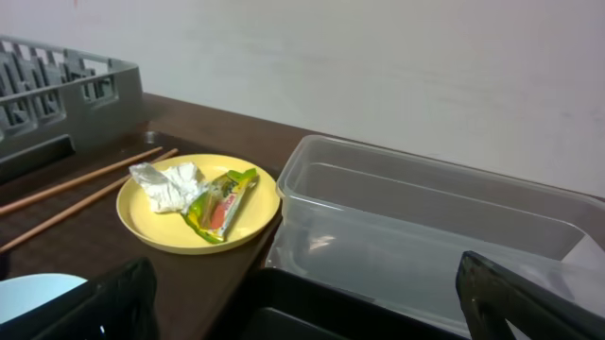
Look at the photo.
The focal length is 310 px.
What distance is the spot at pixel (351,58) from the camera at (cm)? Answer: 55.7 centimeters.
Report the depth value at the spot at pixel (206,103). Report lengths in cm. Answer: Close to 68.0 centimeters.
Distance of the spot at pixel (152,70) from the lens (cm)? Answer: It's about 67.9 centimeters away.
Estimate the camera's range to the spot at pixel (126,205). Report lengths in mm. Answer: 348 millimeters, roughly.
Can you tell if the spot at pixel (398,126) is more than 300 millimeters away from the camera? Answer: Yes.
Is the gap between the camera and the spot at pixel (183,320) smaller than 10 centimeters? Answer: No.
